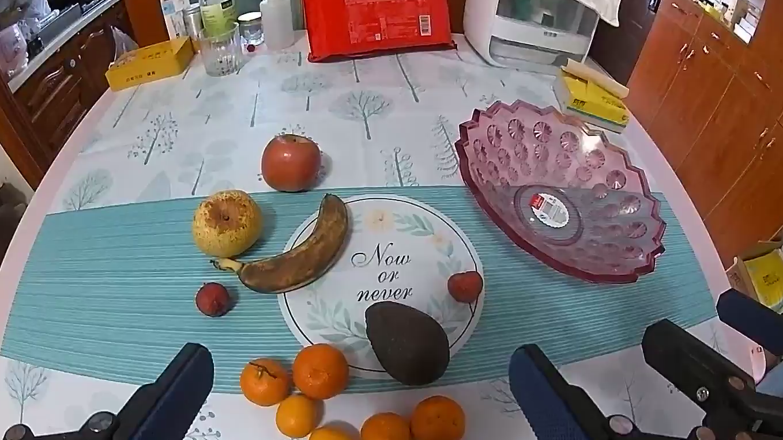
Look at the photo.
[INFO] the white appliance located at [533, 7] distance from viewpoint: 48 cm
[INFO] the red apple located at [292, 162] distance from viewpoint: 37 cm
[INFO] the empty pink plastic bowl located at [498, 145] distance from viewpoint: 41 cm
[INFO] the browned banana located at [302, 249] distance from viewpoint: 32 cm
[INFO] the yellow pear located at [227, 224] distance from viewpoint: 31 cm
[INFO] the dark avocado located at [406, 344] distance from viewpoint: 26 cm
